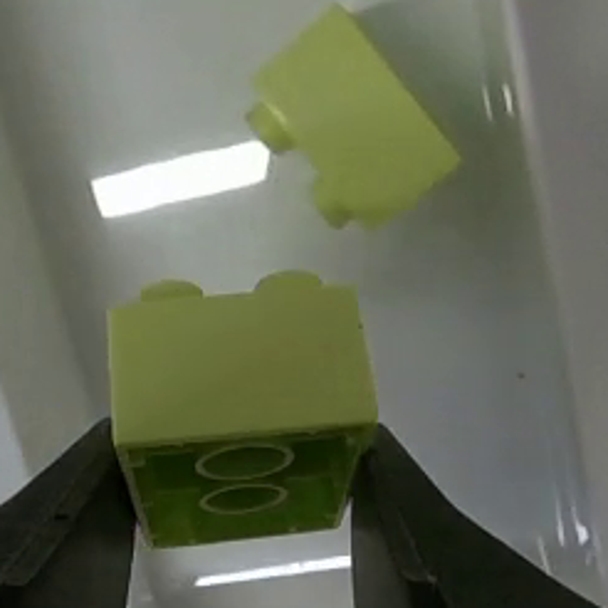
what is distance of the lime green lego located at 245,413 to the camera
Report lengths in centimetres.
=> 12 centimetres
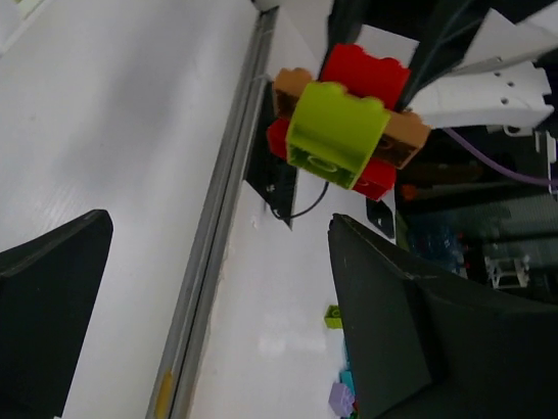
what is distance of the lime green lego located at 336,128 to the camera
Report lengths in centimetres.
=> 15 centimetres
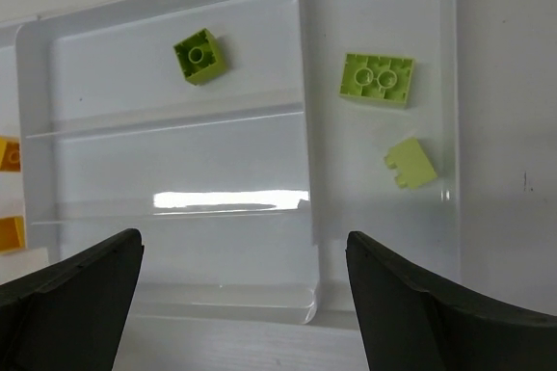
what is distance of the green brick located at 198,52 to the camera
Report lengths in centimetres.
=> 31 centimetres
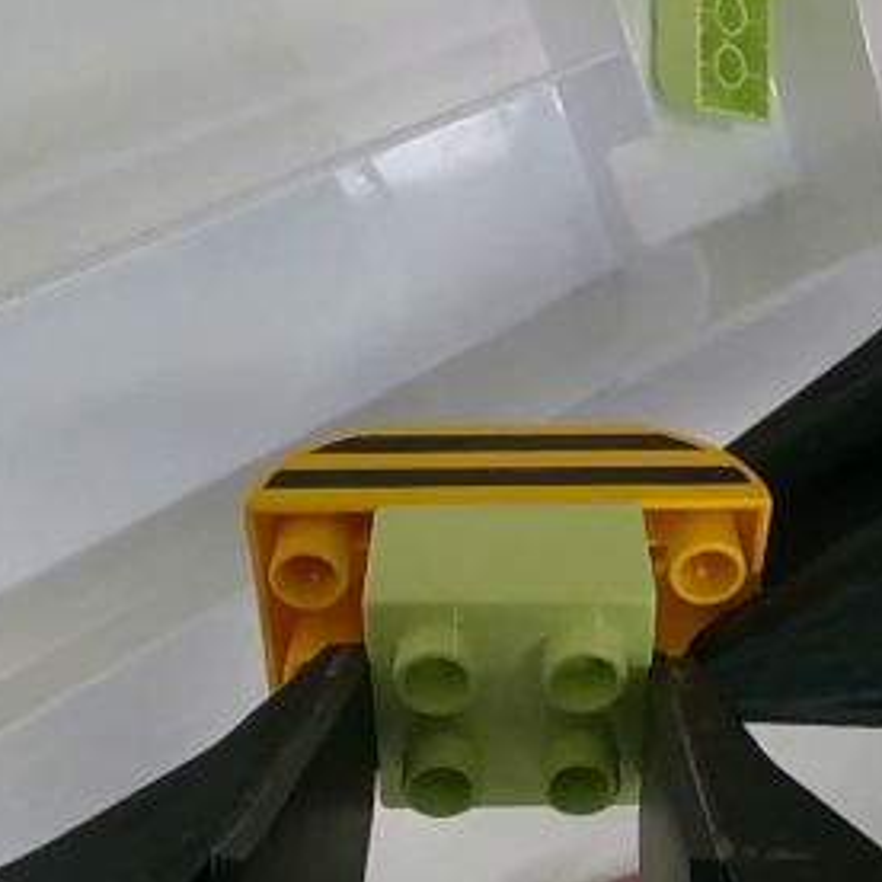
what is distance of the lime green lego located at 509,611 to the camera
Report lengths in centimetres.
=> 14 centimetres
